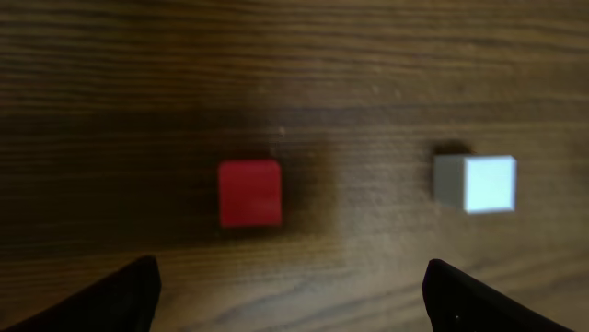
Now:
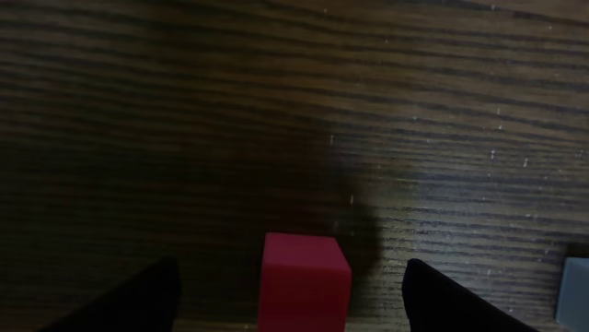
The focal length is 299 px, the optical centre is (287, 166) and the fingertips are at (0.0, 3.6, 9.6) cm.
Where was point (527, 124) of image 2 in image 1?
[395, 67]
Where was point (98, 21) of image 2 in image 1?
[81, 17]
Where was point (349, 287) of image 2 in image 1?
[280, 180]
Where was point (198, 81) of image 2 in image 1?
[160, 56]
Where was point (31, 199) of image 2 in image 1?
[41, 156]
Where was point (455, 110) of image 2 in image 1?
[346, 61]
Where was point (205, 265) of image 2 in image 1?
[182, 190]
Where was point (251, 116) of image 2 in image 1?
[202, 78]
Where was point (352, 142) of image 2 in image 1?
[277, 90]
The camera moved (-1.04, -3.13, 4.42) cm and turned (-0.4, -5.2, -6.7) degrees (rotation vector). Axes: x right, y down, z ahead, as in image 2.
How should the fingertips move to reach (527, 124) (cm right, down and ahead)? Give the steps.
In image 1: (395, 67)
Lens distortion: small
Without the rotation = (395, 67) rotated by (0.4, 5.2, 6.7) degrees = (439, 76)
Shift in x = 439 - 527 = -88 px
Pixels from centre = 439 - 287 = 152 px
Depth = (focal length · move right - pixels from centre · move ahead) / shift = (299 · (-1.04) - 152 · 4.42) / (-88) = (-310.96 - 671.84) / (-88) = -982.8 / (-88) = 11.2 cm
Right of the camera = (x - centre x) · depth / focal length = (527 - 287) · 11.2 / 299 = 9.0 cm
Down from the camera = (y - centre y) · depth / focal length = (124 - 166) · 11.2 / 299 = -1.6 cm
From the fingertips = (right, down, depth) - fingertips = (9.0, -1.6, 11.2) - (0.0, 3.6, 9.6) = (9.0, -5.2, 1.6) cm
Is that point where the fingertips would close? no
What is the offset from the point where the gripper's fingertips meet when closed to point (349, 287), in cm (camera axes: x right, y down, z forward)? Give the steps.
In image 1: (280, 180)
Lens distortion: small
Without the rotation = (280, 180) rotated by (0.4, 5.2, 6.7) degrees = (306, 179)
Shift in y = 179 - 287 = -108 px
Pixels from centre = 179 - 166 = 13 px
Depth = (focal length · move down - pixels from centre · move ahead) / shift = (299 · (-3.13) - 13 · 4.42) / (-108) = (-935.87 - 57.46) / (-108) = -993.33 / (-108) = 9.2 cm
Right of the camera = (x - centre x) · depth / focal length = (349 - 287) · 9.2 / 299 = 1.9 cm
Down from the camera = (y - centre y) · depth / focal length = (287 - 166) · 9.2 / 299 = 3.7 cm
From the fingertips = (right, down, depth) - fingertips = (1.9, 3.7, 9.2) - (0.0, 3.6, 9.6) = (1.9, 0.1, -0.4) cm
Is that point where the fingertips would close? yes
